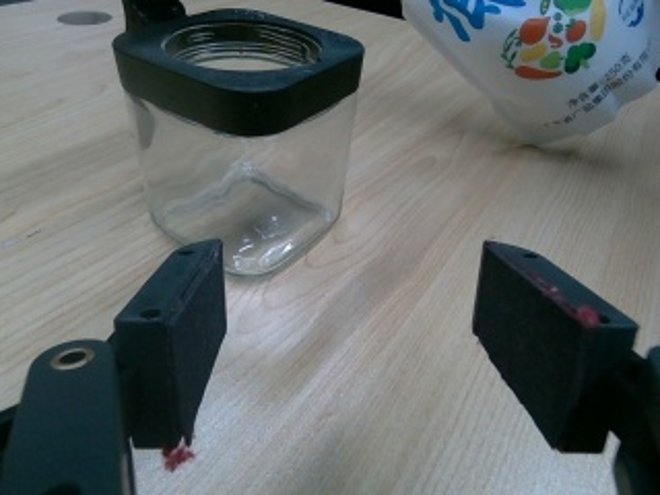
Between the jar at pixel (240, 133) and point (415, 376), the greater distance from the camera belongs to point (415, 376).
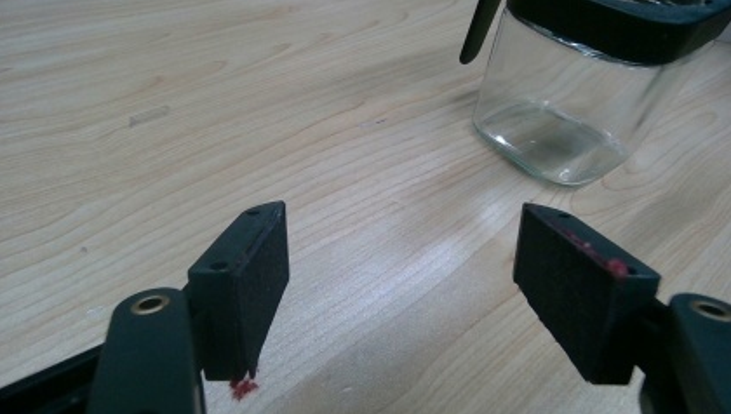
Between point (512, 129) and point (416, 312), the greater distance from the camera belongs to point (512, 129).
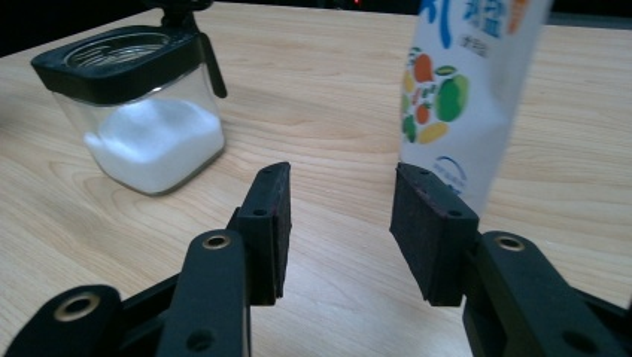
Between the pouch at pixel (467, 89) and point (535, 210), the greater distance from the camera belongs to point (535, 210).
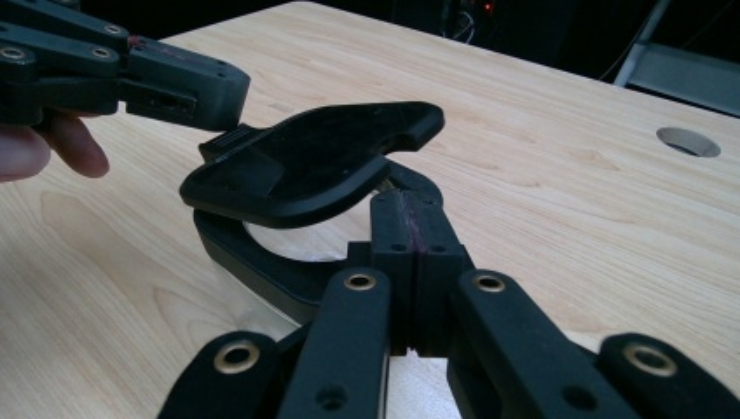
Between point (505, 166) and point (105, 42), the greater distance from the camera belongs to point (505, 166).
